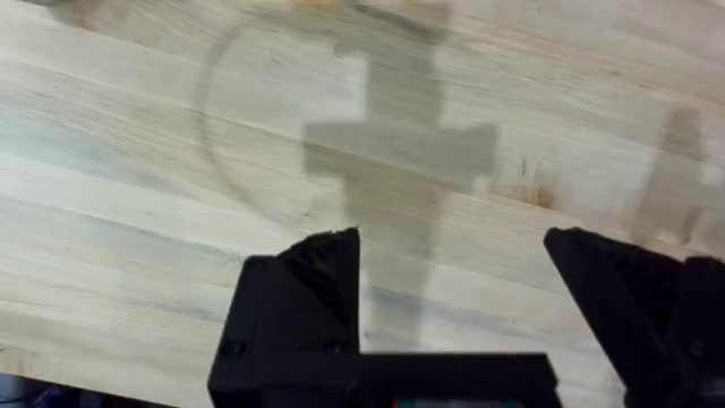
Tell me the distance from the viewpoint to point column 307, row 173. (in inches)
16.9 inches
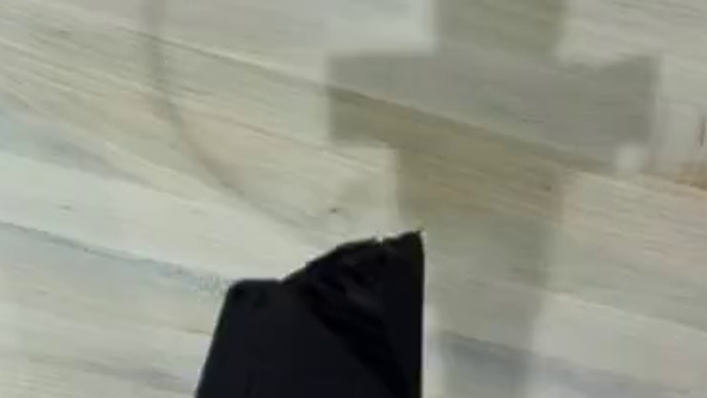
Tell me the distance from the viewpoint to point column 41, row 22. (in inches)
16.7 inches
